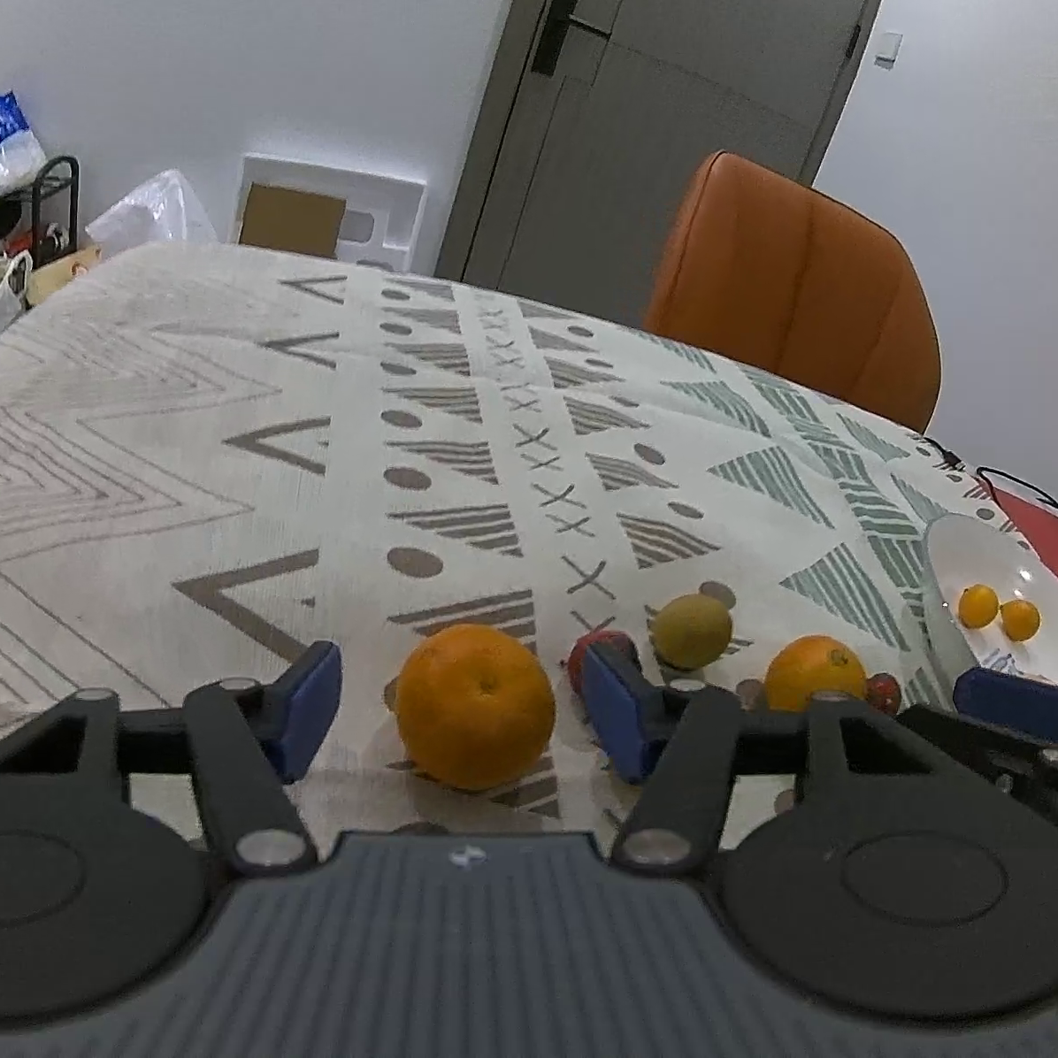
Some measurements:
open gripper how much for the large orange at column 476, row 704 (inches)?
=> 1.6
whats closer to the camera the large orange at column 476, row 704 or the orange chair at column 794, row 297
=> large orange
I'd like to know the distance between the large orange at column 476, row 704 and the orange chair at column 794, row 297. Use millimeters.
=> 762
